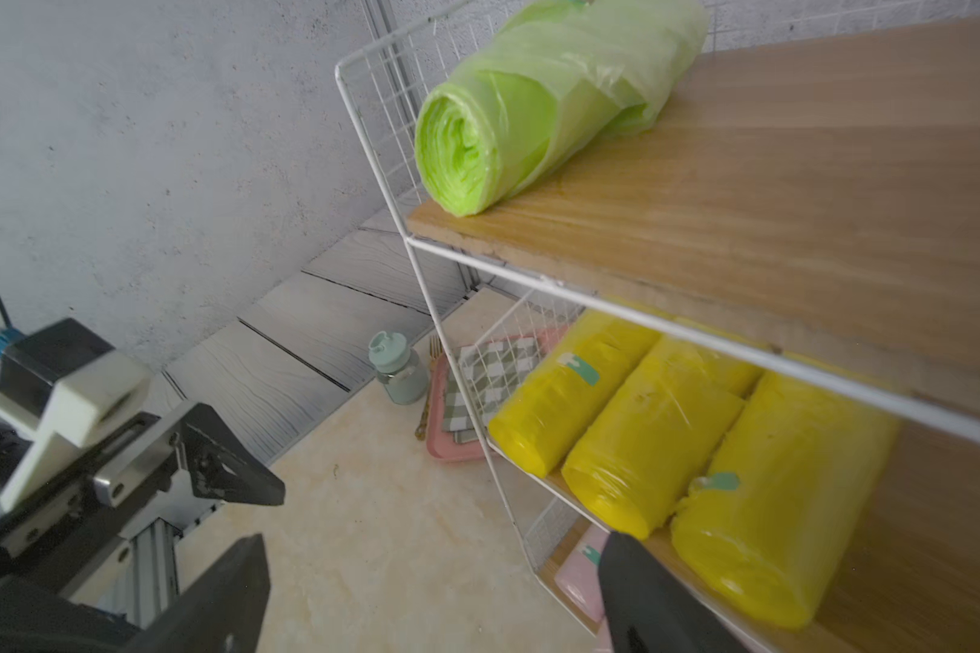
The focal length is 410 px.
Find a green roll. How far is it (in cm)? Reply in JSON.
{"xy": [576, 71], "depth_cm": 14.7}
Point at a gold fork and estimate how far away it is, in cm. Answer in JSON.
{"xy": [419, 434], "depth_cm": 63.1}
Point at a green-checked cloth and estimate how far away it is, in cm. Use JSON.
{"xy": [496, 364], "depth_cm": 66.0}
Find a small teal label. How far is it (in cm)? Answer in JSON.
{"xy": [568, 359], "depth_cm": 26.2}
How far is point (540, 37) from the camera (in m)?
0.16
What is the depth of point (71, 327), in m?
0.18
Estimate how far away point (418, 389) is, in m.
0.68
